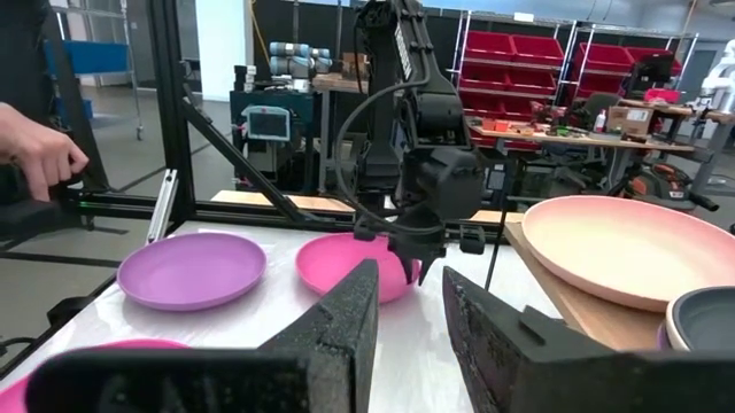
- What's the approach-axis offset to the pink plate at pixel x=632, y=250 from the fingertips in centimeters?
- Looks like 26.0 cm.
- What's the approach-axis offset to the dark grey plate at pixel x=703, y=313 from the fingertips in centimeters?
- Looks like 10.2 cm.
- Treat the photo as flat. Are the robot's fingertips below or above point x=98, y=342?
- The robot's fingertips appear above point x=98, y=342 in the photo.
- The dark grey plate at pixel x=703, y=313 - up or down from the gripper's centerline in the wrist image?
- The gripper should go down.
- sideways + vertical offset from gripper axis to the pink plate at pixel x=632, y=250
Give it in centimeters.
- It's 27.3 cm to the right and 12.5 cm down in the gripper's frame.
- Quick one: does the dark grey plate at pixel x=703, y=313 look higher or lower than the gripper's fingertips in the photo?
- In the photo, the dark grey plate at pixel x=703, y=313 appears lower than the gripper's fingertips.
